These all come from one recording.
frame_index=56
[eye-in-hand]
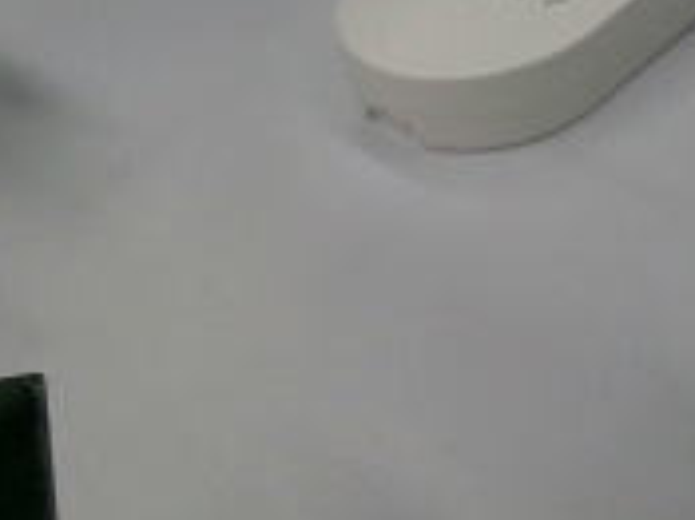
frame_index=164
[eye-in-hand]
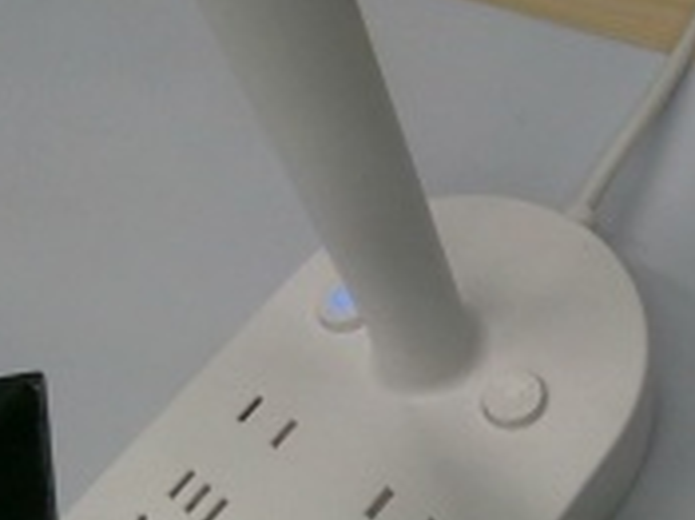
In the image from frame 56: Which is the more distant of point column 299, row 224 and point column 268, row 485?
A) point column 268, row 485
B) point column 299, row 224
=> B
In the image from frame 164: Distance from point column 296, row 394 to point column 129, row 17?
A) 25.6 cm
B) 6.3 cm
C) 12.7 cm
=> A
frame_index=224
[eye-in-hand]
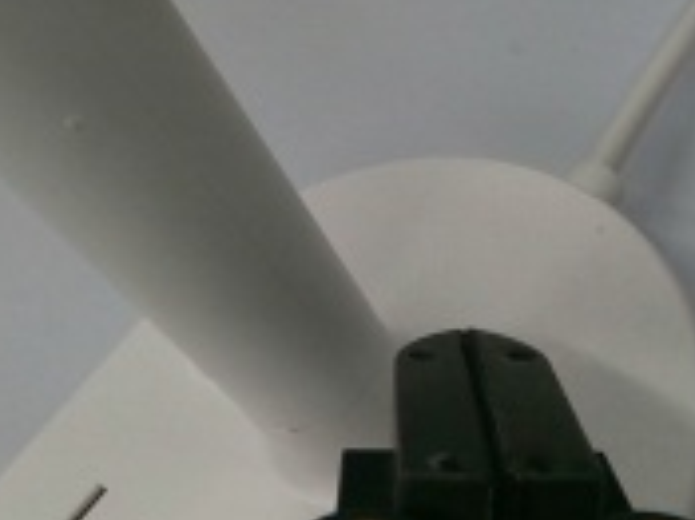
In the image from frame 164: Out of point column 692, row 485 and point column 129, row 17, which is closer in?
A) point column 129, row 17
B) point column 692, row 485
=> B
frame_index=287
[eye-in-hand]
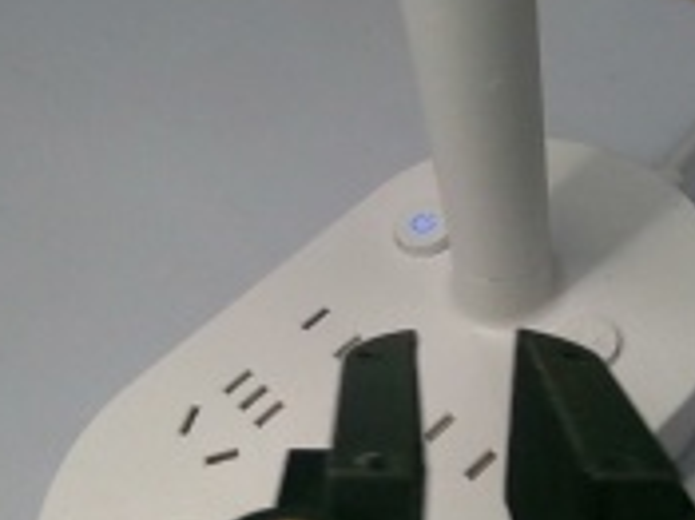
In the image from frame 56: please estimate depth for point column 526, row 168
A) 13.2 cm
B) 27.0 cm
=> B
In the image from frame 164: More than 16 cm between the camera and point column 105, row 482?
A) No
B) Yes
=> B
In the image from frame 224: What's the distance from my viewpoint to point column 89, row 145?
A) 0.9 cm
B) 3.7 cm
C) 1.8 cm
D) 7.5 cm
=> D
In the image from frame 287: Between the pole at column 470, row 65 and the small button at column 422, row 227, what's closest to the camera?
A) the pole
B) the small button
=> A
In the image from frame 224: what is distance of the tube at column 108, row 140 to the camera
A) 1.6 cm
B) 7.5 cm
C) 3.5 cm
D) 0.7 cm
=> B
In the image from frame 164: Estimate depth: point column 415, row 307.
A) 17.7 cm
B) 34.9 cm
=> A
